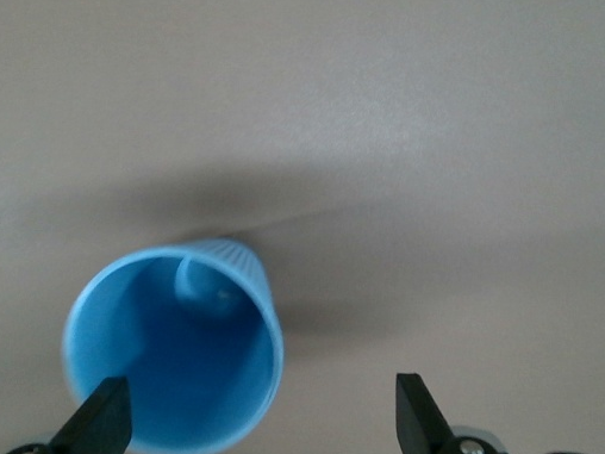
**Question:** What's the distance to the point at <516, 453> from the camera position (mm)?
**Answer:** 302 millimetres

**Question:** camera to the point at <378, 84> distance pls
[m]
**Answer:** 0.27 metres

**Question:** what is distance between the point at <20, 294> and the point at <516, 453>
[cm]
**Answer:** 33 centimetres

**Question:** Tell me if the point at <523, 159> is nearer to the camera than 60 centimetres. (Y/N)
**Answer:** Y

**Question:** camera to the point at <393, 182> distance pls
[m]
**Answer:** 0.28 metres

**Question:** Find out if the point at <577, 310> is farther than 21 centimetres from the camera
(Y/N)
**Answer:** Y

